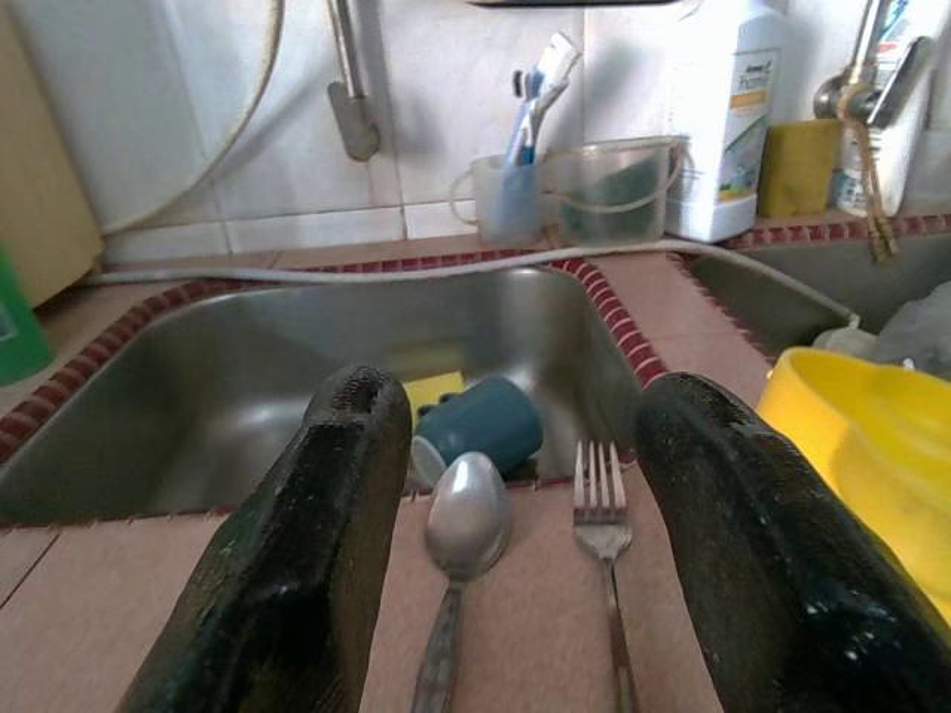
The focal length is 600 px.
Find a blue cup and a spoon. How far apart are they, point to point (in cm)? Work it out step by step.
Blue cup: at (480, 428), depth: about 49.6 cm
Spoon: at (464, 522), depth: about 25.0 cm
Offset in the image plane: about 1.2 cm
Depth offset = 49.6 - 25.0 = 24.6 cm
Distance = sqrt(offset in the image plane^2 + depth offset^2) = sqrt(1.2^2 + 24.6^2) = 24.6 cm
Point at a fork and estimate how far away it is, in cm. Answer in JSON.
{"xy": [602, 501], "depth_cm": 27.0}
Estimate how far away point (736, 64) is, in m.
0.491
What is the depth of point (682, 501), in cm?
8.5
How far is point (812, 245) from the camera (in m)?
0.583
